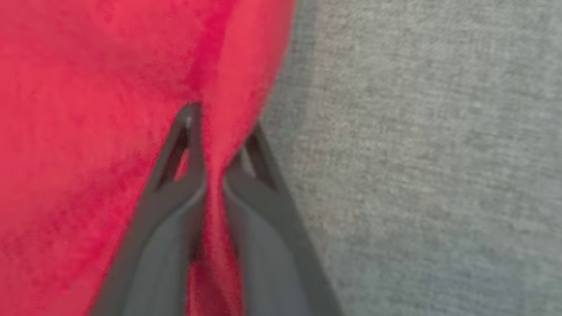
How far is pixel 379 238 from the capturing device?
11.5 cm

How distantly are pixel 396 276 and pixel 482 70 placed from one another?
48mm

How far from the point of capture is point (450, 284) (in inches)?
4.47

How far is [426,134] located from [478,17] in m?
0.03

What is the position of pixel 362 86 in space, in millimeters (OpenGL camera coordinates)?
(19, 16, -116)

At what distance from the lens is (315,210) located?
4.61 inches

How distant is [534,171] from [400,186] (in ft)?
0.09

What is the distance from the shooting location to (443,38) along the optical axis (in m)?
0.12

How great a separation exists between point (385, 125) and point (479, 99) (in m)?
0.02

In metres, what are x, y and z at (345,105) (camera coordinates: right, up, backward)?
(0.015, 0.012, -0.117)

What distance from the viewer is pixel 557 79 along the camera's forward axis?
0.367 ft

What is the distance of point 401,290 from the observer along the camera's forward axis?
0.12 meters

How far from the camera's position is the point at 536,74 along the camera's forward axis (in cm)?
11.2

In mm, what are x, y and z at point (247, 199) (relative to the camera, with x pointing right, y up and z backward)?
(-5, -6, -78)

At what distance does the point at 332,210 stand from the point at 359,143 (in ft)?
0.05

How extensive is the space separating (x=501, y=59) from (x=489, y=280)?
1.82 inches

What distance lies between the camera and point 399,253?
115 mm

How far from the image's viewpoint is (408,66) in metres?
0.12
